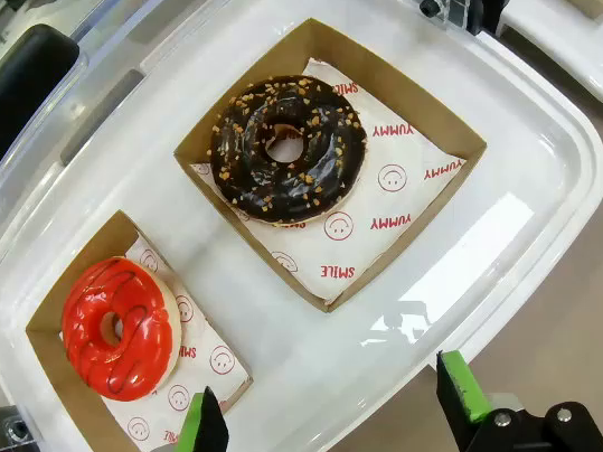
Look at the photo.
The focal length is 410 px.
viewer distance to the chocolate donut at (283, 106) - 9.4 inches
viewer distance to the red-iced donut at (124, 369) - 9.0 inches
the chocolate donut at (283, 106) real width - 3.6 inches
